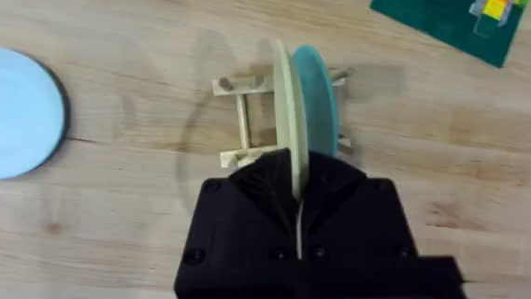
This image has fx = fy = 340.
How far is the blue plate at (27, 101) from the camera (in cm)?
29.8
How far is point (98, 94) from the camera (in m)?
0.314
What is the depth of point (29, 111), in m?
0.300
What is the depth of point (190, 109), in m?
0.327
